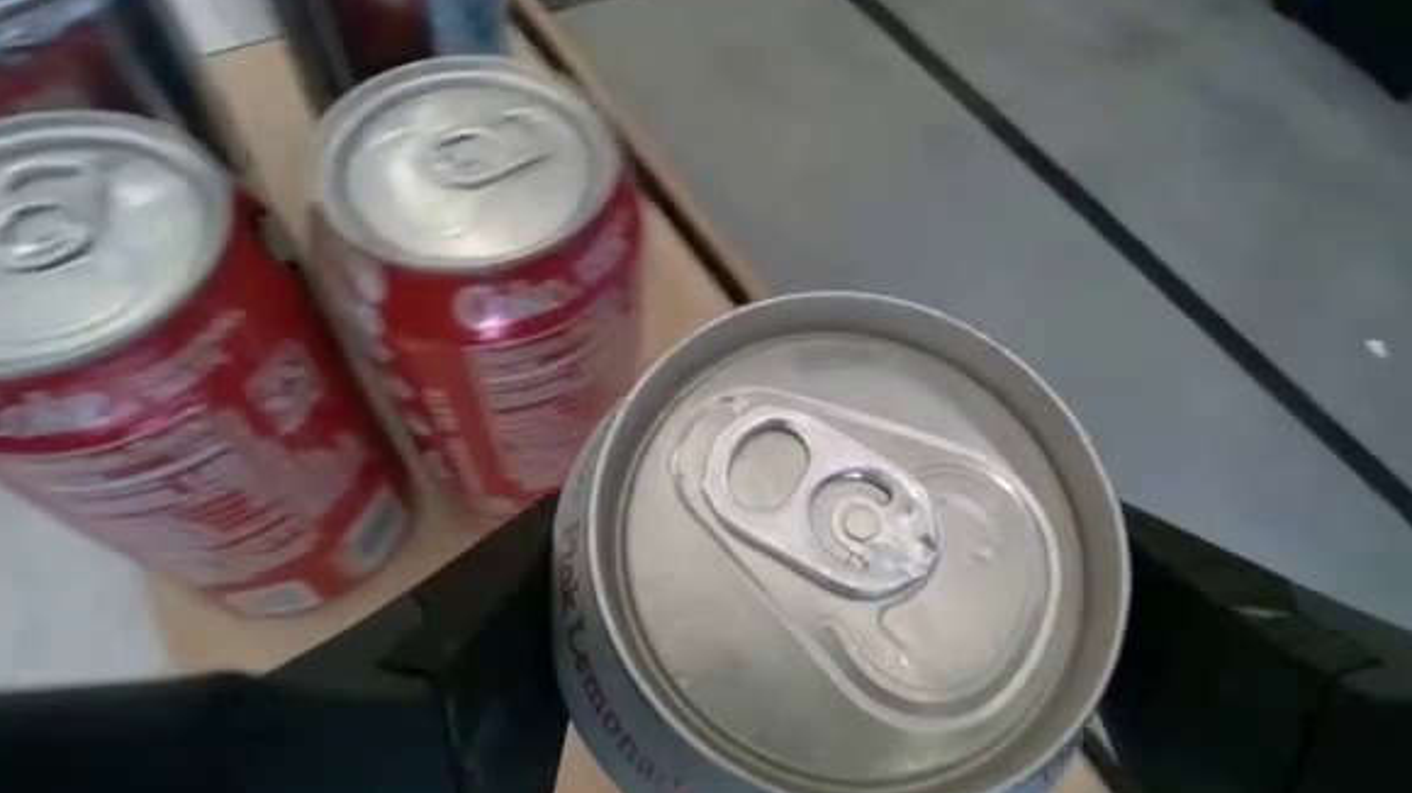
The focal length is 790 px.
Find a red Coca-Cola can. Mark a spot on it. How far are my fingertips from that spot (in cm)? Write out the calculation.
Where the fingertips would meet: pixel (825, 540), depth: about 10.9 cm
Red Coca-Cola can: pixel (473, 178), depth: about 14.1 cm
Forward = object depth - fingertip depth = 14.1 - 10.9 = 3.2 cm
Right of the fingertips: about -6.0 cm
Down from the fingertips: about -5.9 cm
Total distance = sqrt(forward^2 + right^2 + down^2) = sqrt(3.2^2 + (-6.0)^2 + (-5.9)^2) = 9.0 cm
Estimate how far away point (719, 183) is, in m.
1.505
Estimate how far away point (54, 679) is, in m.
0.237
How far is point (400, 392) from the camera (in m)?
0.163
